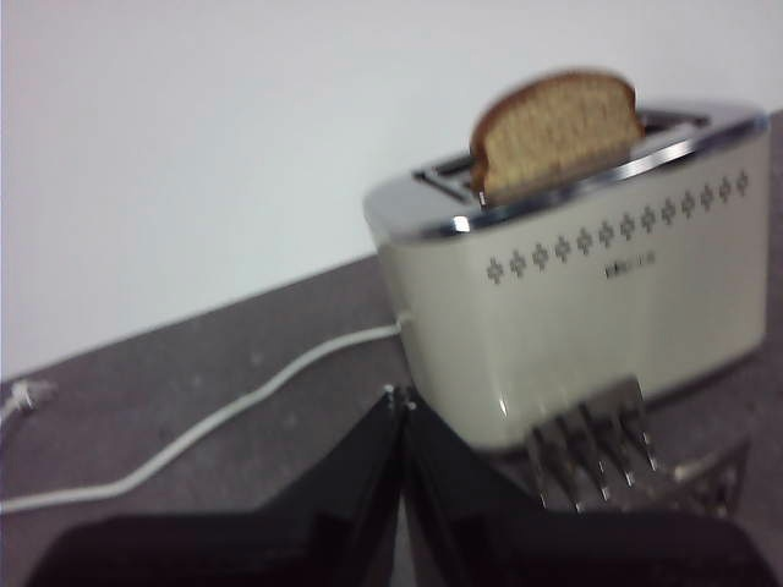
Should the operator aim the camera further left or right to push the toaster out of the frame sooner?
Answer:
left
Which image half, right or left, should the arm drop a lid in so it shares a side with the toaster?
Answer:
right
